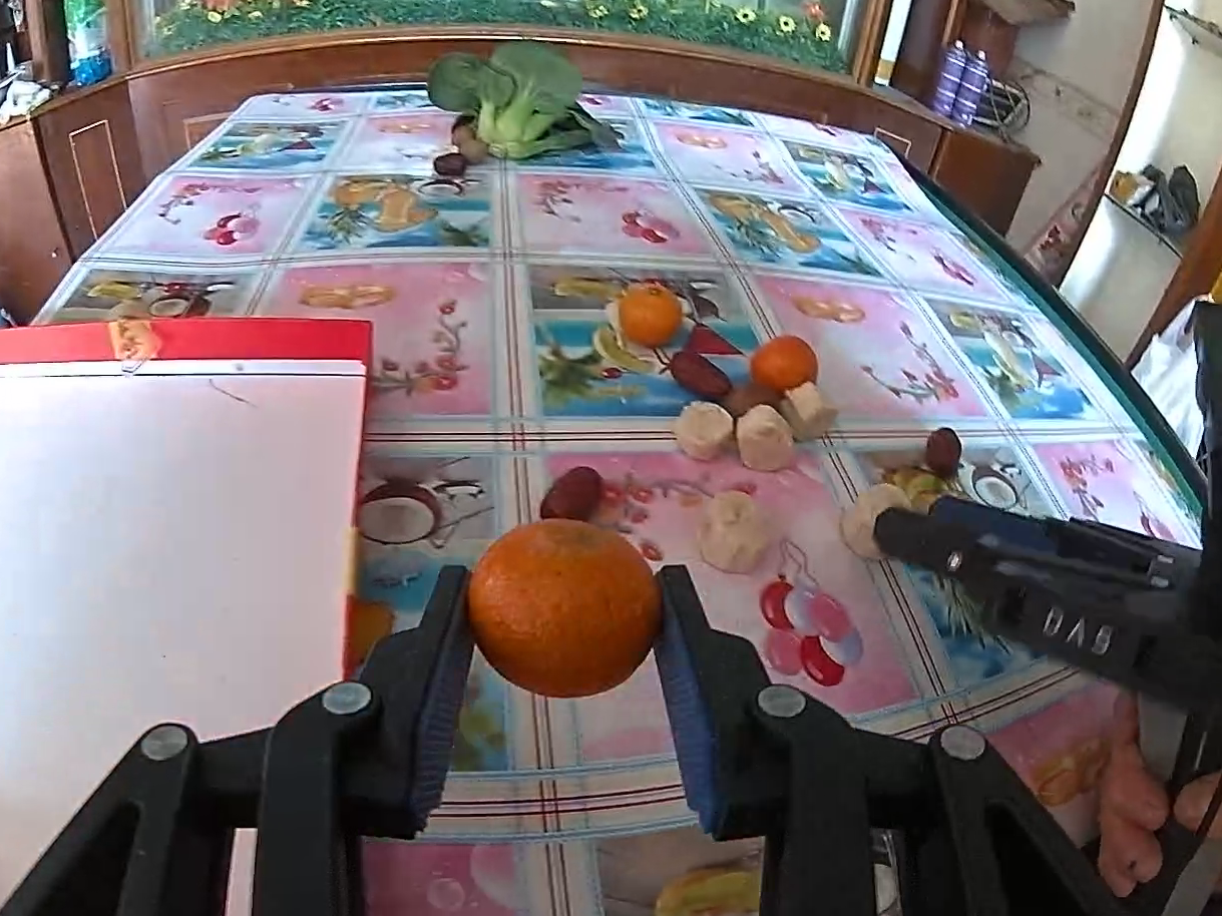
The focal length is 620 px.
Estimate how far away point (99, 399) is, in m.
0.22
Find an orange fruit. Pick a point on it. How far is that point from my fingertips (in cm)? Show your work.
Where the fingertips would meet: at (558, 590), depth ≈ 13.1 cm
Orange fruit: at (563, 599), depth ≈ 9.4 cm
Ahead = object depth - fingertip depth = 9.4 - 13.1 = -3.7 cm
Right of the fingertips ≈ 0.1 cm
Down from the fingertips ≈ -0.8 cm
Straight-line distance = sqrt(ahead^2 + right^2 + down^2) = sqrt((-3.7)^2 + 0.1^2 + (-0.8)^2) = 3.8 cm
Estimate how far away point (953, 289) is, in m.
0.41
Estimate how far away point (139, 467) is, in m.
0.20
